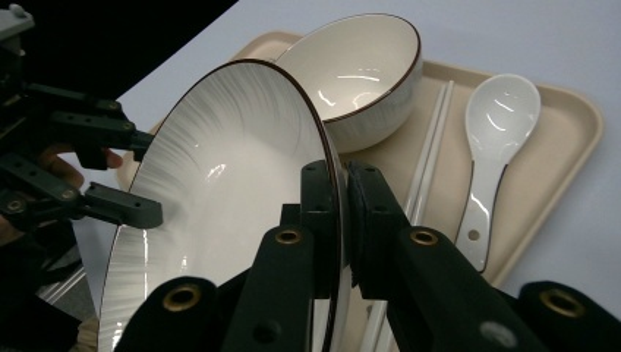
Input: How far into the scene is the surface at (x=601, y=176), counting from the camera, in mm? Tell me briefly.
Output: From the lens, the surface at (x=601, y=176) is about 179 mm away.
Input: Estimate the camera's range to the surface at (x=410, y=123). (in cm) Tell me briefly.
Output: The z-distance from the camera to the surface at (x=410, y=123) is 25.0 cm.
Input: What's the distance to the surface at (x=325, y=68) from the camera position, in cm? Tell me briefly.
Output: The surface at (x=325, y=68) has a depth from the camera of 27.3 cm.
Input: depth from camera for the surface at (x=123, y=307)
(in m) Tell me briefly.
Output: The camera sees the surface at (x=123, y=307) at a depth of 0.187 m.
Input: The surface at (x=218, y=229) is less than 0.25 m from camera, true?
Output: yes
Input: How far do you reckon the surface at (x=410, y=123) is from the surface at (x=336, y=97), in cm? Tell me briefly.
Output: Going straight from the surface at (x=410, y=123) to the surface at (x=336, y=97) covers 6.9 cm.
